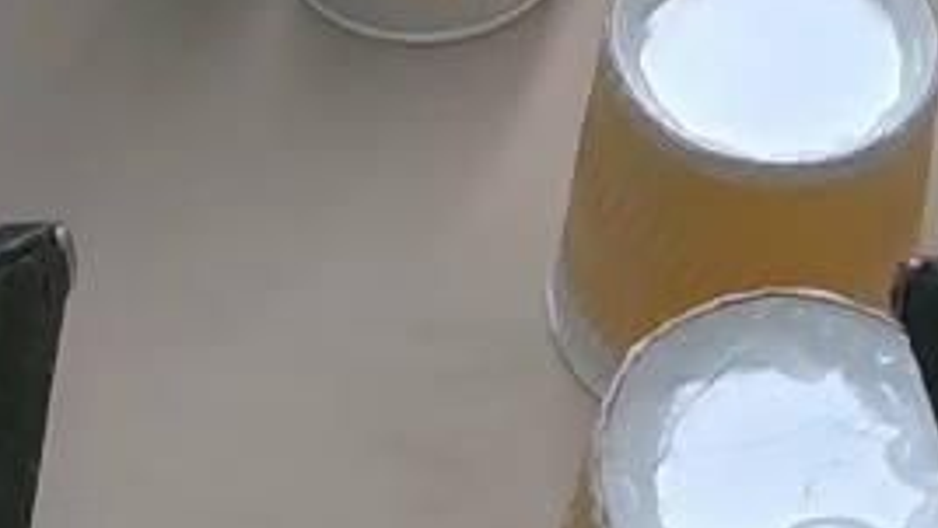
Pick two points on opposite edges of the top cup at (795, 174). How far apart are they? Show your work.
Physical size ≈ 5.4 cm
Edge pixels: (586, 129), (921, 201)
Size in the image = sqrt((921 - 586)^2 + (201 - 129)^2) = 343 px
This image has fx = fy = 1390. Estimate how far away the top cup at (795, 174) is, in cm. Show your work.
Distance from the camera = focal length * physical size / size in the image = 1390 * 5.4 / 343 = 21.9 cm
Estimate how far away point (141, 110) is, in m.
0.32
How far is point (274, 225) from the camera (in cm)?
30.3
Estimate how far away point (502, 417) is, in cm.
27.1
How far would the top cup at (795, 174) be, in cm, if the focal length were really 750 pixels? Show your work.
Distance from the camera = focal length * physical size / size in the image = 750 * 5.4 / 343 = 11.8 cm
